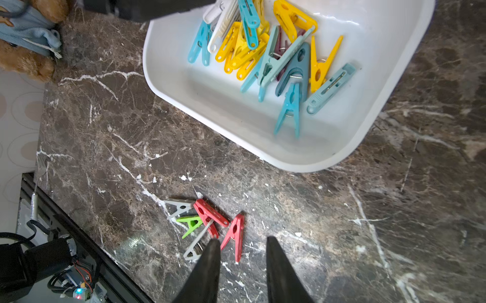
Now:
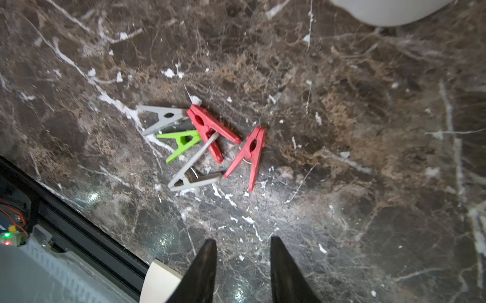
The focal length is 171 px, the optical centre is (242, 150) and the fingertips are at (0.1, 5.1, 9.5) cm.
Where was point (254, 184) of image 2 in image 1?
[240, 255]
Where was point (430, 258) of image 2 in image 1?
out of view
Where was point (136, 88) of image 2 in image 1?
[164, 186]
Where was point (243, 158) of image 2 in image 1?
[230, 237]
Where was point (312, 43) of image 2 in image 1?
[265, 161]
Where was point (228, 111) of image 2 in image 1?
[220, 202]
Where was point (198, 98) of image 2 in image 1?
[201, 193]
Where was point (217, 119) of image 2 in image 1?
[213, 207]
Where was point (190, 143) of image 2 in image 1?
[197, 225]
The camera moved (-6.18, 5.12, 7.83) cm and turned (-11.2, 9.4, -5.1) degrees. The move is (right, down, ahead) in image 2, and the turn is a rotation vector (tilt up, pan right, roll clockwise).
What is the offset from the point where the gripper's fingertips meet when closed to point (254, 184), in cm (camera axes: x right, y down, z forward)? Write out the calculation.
Match in image 1: (240, 255)
Lens distortion: small
Corrected for the turn = (240, 255) rotated by (11.2, -9.4, 5.1) degrees = (206, 213)
Disparity in x = 206 - 254 = -48 px
Pixels from centre = 206 - 242 = -36 px
Depth = (focal length * move right - pixels from centre * move ahead) / disparity = (171 * (-6.18) - (-36) * 7.83) / (-48) = (-1056.78 - (-281.88)) / (-48) = -774.9 / (-48) = 16.1 cm
Right of the camera: about 1.1 cm
Down from the camera: about 3.0 cm
Offset = (right, down, depth) - fingertips = (1.1, 3.0, 16.1) - (0.1, 5.1, 9.5) = (1.0, -2.1, 6.6) cm
Would the fingertips close on that exact spot? no
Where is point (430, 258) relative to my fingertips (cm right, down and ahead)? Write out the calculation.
Match in image 1: out of view, so can't triangulate
Depth by eye: about 14.0 cm
Right of the camera: about 15.6 cm
Down from the camera: about 8.3 cm
Offset = (right, down, depth) - fingertips = (15.6, 8.3, 14.0) - (0.1, 5.1, 9.5) = (15.5, 3.2, 4.5) cm
Would the fingertips close on that exact spot? no
